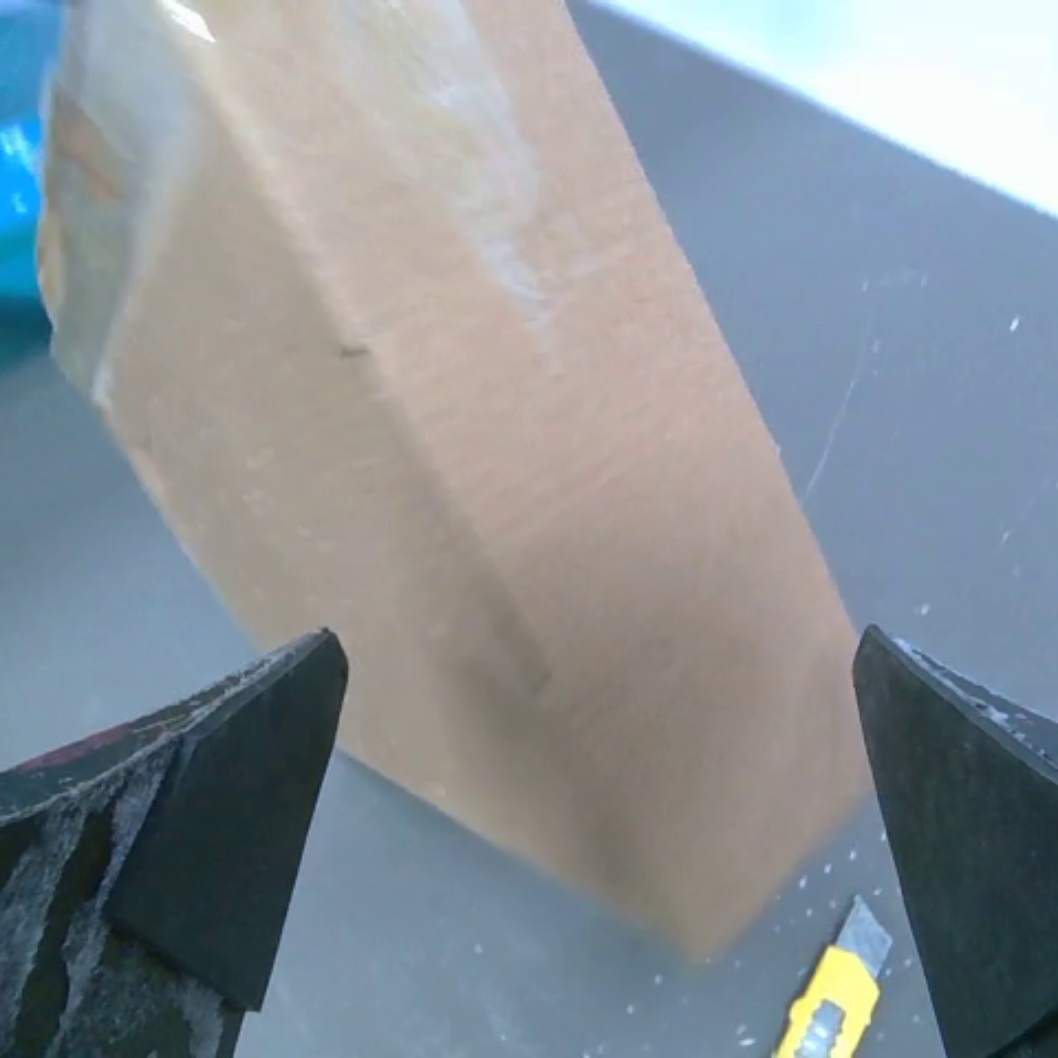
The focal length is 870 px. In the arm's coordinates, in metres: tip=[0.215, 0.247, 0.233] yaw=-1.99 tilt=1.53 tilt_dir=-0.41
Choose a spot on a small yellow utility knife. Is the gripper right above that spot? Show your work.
Small yellow utility knife: at (829, 1019)
Spot straight below the gripper: (600, 665)
Gap right in the image ~ 0.080 m
Gap up in the image ~ -0.026 m
Image right, in the arm's axes = (cos(yaw), sin(yaw)) = (cos(-1.99), sin(-1.99)) = (-0.407, -0.913)
Image up, in the arm's axes = (-sin(yaw), cos(yaw)) = (0.913, -0.407)
Move = gap right * image right + gap up * image up = 0.080 * (-0.407, -0.913) + (-0.026) * (0.913, -0.407) = (-0.056, -0.062) m
New position = tip + move = (0.215, 0.247) + (-0.056, -0.062) = (0.159, 0.185) m
Distance to move = sqrt((-0.056)**2 + (-0.062)**2) = 0.084 m
Lined up (within 0.02 m)? 0.084 >= 0.02, so no
